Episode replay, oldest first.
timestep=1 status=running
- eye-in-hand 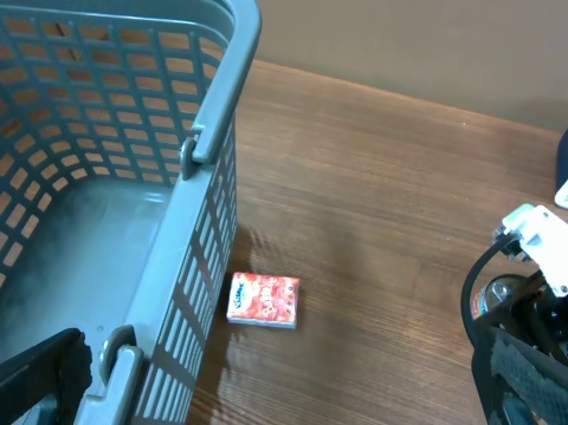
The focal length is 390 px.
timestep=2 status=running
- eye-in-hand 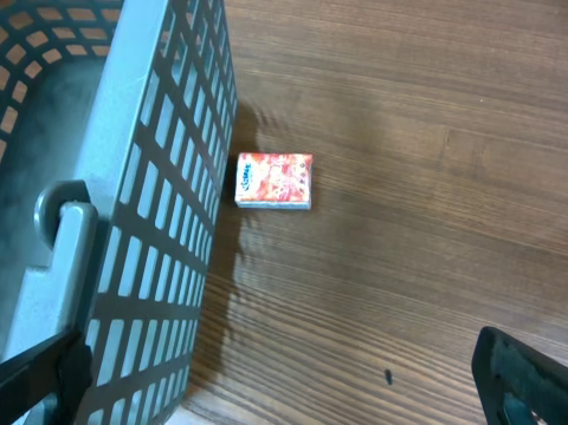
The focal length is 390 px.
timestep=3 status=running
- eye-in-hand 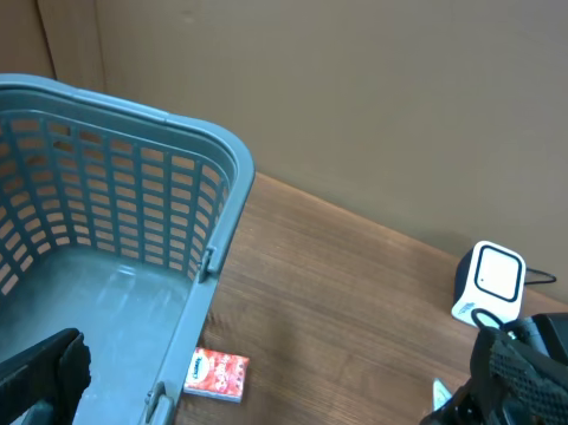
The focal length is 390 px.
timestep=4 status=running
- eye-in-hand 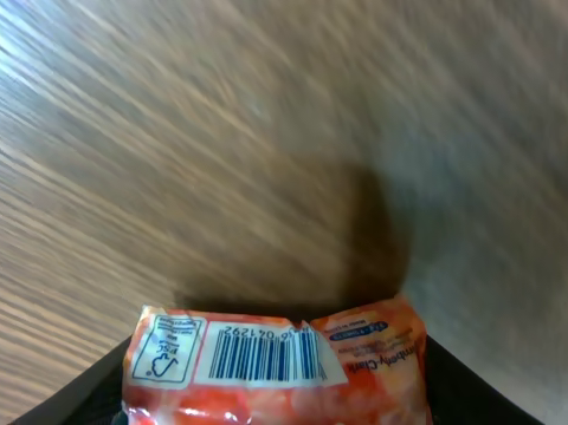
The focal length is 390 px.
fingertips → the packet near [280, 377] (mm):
25
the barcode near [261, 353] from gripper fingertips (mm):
22
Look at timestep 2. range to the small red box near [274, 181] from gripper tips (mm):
283
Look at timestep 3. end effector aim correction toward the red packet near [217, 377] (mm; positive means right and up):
[-80, -318]
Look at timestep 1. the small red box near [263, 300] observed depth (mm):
408
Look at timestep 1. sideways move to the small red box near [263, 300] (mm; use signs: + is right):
-20
